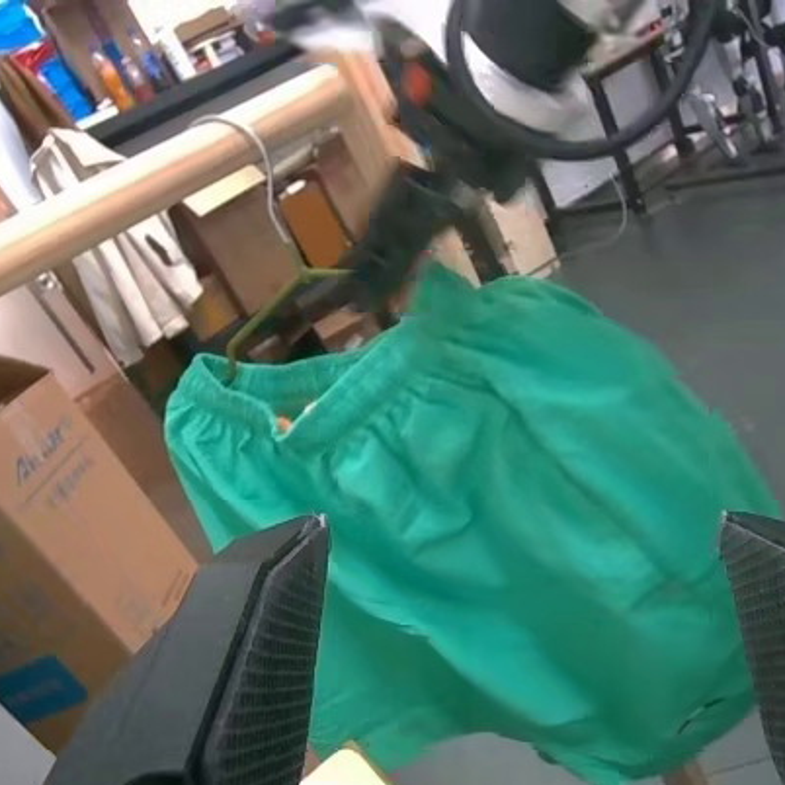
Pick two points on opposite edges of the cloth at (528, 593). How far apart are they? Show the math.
Physical size: about 27.0 cm
Edges: (395, 329), (624, 782)
Size in pixels = sqrt((624 - 395)^2 + (782 - 329)^2) = 508 px
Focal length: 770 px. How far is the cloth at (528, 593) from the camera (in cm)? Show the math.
Distance from the camera = focal length * physical size / size in pixels = 770 * 27.0 / 508 = 40.9 cm
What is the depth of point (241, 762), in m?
0.068
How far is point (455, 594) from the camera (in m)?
0.397
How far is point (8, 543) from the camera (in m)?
1.108
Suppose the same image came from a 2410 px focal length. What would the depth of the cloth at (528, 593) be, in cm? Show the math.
Distance from the camera = focal length * physical size / size in pixels = 2410 * 27.0 / 508 = 128.1 cm
